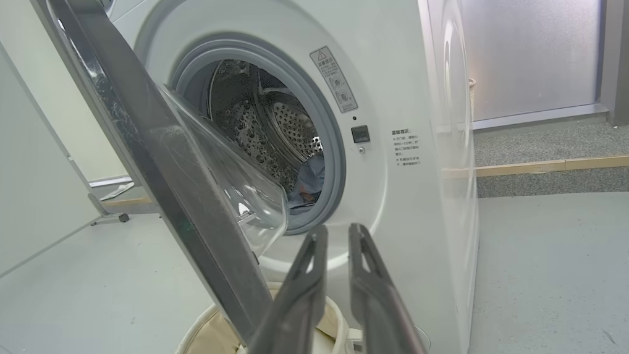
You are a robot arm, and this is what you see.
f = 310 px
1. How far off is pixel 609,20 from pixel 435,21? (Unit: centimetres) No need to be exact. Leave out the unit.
90
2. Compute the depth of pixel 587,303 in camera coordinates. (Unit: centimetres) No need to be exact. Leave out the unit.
54
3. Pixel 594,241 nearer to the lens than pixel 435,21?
no
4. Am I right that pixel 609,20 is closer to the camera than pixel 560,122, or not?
yes
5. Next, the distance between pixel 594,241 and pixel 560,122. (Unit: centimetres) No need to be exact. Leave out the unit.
49
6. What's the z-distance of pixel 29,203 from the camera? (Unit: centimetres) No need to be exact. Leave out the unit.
168
